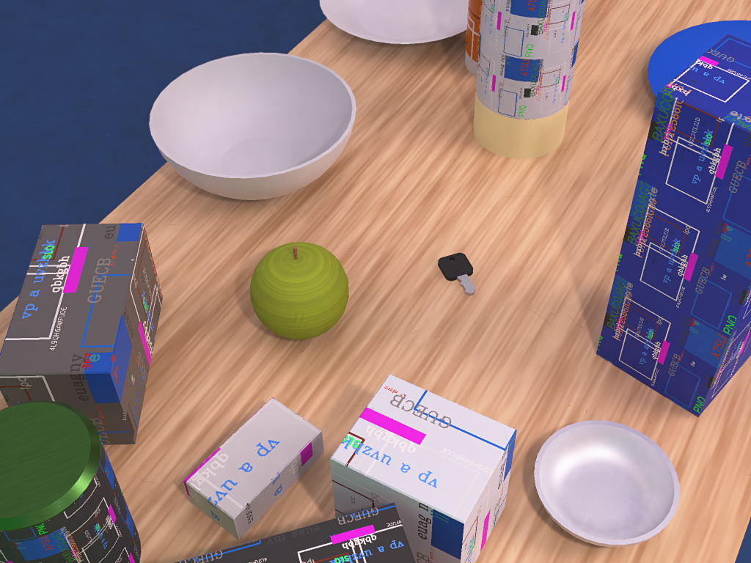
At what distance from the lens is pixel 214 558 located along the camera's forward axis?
1.531ft

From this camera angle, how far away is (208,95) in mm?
800

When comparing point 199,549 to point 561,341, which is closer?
point 199,549

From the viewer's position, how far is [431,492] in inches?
19.07

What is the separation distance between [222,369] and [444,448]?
199 millimetres

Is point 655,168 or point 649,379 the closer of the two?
point 655,168

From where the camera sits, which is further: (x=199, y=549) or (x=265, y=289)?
(x=265, y=289)

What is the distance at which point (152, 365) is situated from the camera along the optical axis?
64.6 centimetres

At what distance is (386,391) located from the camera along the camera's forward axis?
20.77 inches

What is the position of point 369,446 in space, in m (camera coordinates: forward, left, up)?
(0.503, 0.003, -0.086)

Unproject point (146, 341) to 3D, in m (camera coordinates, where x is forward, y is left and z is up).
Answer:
(0.636, 0.151, -0.040)

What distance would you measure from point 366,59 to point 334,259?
31.3cm

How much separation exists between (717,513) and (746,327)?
0.111 m

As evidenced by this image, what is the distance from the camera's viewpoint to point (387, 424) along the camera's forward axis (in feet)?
1.682

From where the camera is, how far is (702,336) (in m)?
0.566

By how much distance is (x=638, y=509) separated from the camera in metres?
0.561

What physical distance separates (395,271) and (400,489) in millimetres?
244
